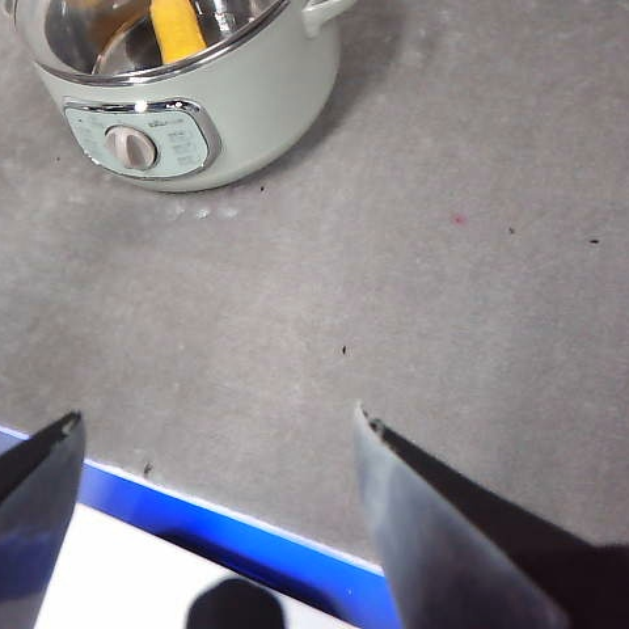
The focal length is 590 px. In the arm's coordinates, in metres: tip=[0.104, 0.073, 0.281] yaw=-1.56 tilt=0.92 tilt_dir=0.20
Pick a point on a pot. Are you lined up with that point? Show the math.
Pot: pixel (231, 91)
Going straight down, the gripper lands at: (333, 587)
Offset right in the picture ≈ -0.036 m
Offset up in the picture ≈ 0.301 m
Picture right, in the arm's axes = (cos(yaw), sin(yaw)) = (cos(-1.56), sin(-1.56)) = (0.011, -1.000)
Picture up, in the arm's axes = (-sin(yaw), cos(yaw)) = (1.000, 0.011)
Move = offset right × picture right + offset up × picture up = -0.036 × (0.011, -1.000) + 0.301 × (1.000, 0.011) = (0.301, 0.039) m
Target = tip + move = (0.104, 0.073) + (0.301, 0.039) = (0.405, 0.112) m
Length of the move = √(0.301² + 0.039²) = 0.304 m
Lined up (within 0.02 m)? 0.304 ≥ 0.02, so no
